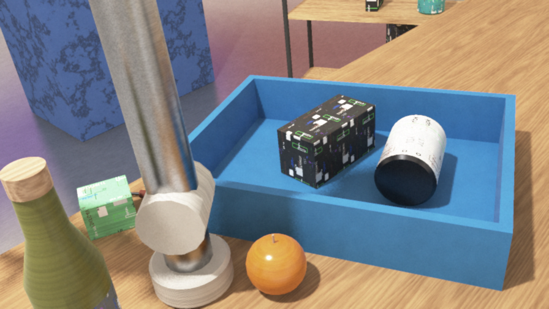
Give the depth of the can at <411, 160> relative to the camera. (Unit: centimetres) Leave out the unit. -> 60.5
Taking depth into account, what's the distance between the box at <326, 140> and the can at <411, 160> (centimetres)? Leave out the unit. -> 11.6
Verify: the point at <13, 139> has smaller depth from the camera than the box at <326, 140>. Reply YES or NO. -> NO
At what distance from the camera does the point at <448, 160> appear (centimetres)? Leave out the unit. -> 72.1
